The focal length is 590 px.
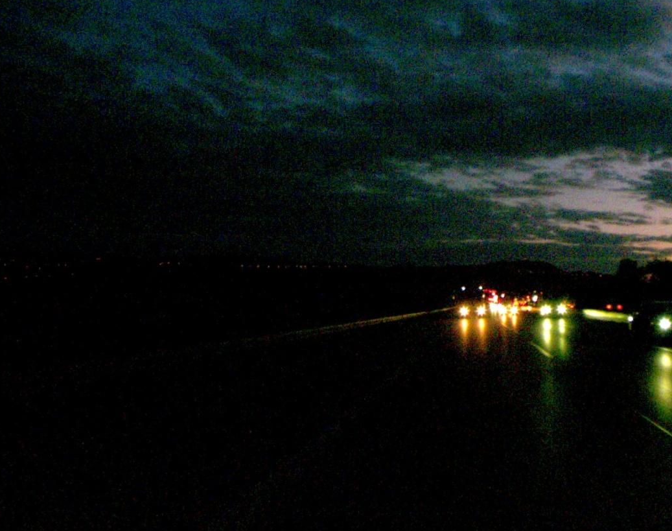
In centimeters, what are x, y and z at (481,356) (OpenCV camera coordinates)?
(448, 278, 1735)

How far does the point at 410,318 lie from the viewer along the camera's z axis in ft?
169

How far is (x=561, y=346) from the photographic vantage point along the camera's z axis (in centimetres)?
1943

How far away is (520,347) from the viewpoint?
19597 millimetres

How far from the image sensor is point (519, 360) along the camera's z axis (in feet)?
50.4

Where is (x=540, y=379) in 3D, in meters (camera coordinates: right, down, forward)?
(4.30, 2.40, 11.68)

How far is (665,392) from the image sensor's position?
30.0 ft

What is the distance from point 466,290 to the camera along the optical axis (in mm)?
63248

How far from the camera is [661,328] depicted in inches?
794

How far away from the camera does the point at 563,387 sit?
1036cm

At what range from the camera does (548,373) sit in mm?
12434
